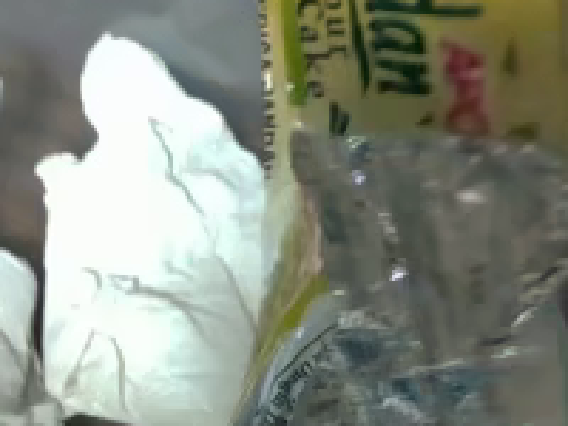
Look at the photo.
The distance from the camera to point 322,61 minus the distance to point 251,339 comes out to -2.4 in.
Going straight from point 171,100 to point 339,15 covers 4.1 in.
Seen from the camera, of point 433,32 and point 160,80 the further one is point 160,80.
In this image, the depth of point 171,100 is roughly 9.6 in.
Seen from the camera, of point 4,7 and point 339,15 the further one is point 4,7.
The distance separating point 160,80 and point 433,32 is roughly 4.4 in.
